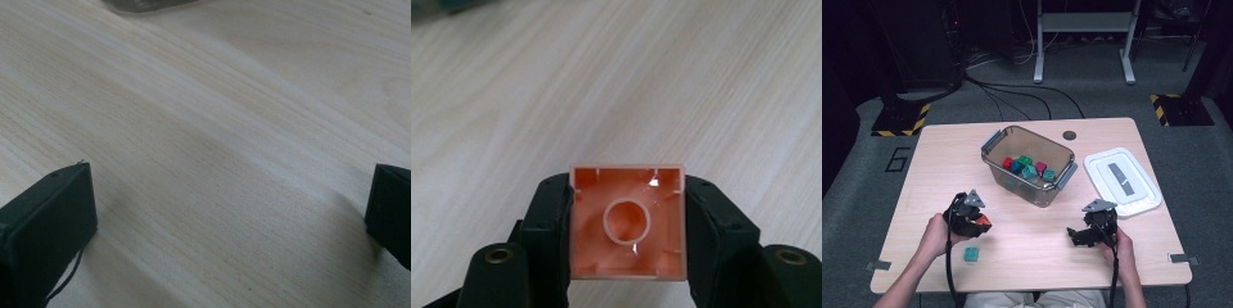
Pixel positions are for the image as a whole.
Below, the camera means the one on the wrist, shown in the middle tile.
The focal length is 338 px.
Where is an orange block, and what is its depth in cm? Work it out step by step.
Location: (627, 223)
Edge pixels: (629, 166), (629, 277)
Size in pixels = 277 - 166 = 111 px
True size ≈ 3.1 cm
Depth = focal length × true size / size in pixels = 338 × 3.1 / 111 = 9.4 cm
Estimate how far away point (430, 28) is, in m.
0.186
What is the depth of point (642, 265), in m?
0.095
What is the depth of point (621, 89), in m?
0.174
